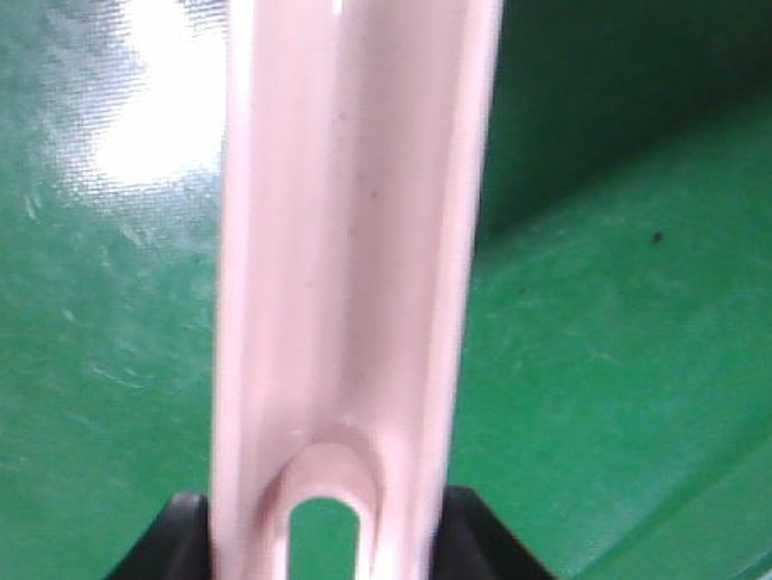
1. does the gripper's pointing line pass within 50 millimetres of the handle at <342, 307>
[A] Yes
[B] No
A
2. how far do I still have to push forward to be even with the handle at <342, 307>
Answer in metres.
0.011 metres
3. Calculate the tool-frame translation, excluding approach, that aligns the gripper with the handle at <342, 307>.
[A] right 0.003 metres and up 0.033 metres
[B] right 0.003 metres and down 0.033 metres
A
